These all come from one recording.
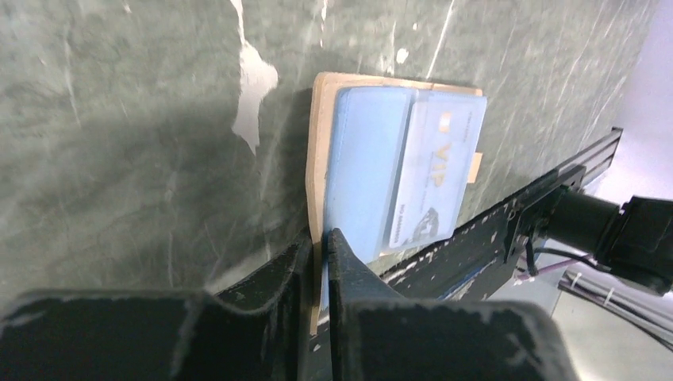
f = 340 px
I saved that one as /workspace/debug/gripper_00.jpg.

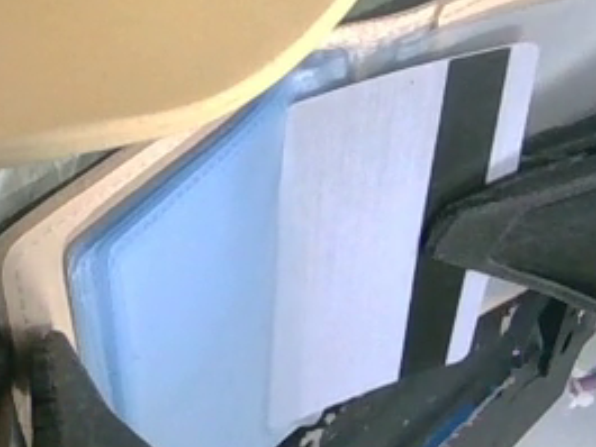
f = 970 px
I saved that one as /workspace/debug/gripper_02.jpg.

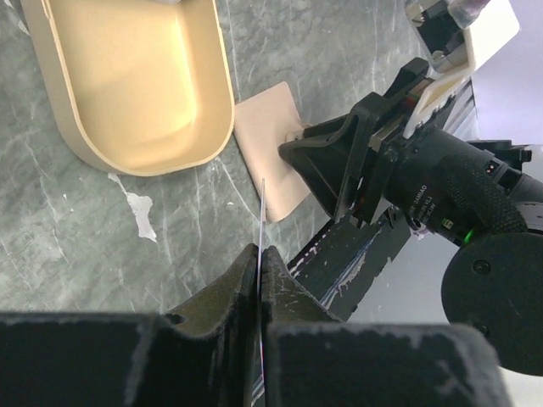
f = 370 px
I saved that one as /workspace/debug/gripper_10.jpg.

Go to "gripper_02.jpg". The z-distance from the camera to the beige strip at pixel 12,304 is 13.9 centimetres.
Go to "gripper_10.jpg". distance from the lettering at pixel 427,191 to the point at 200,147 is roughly 14.9 centimetres
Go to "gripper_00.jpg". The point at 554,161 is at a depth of 38.9 centimetres.
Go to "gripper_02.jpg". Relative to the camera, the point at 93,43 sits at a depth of 9.1 centimetres.
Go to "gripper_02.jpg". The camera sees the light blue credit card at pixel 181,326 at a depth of 17.2 centimetres.
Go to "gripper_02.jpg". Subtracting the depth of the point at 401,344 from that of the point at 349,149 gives -4.4 centimetres.
